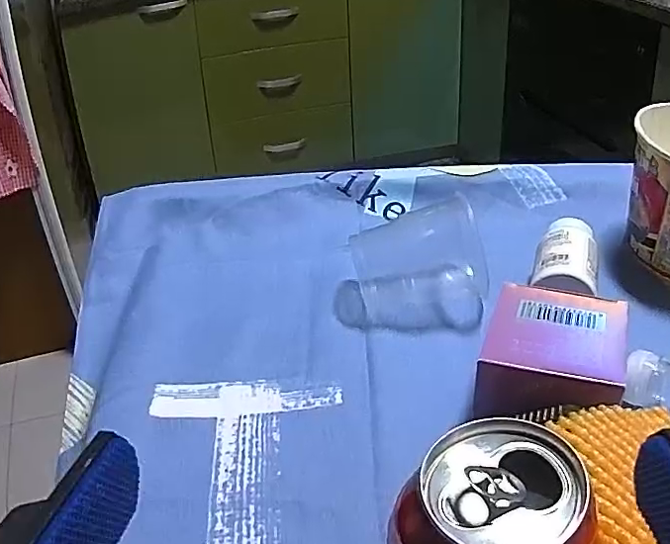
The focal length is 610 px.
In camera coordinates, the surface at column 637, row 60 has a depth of 48 inches.
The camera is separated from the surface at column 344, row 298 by 18 inches.
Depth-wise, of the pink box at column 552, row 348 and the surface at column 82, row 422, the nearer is the pink box at column 552, row 348.
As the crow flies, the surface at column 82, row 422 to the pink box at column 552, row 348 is 12 inches.
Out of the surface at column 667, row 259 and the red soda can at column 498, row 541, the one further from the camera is the surface at column 667, row 259.
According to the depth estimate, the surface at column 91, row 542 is 4 inches from the camera.
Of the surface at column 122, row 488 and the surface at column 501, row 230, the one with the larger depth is the surface at column 501, row 230.
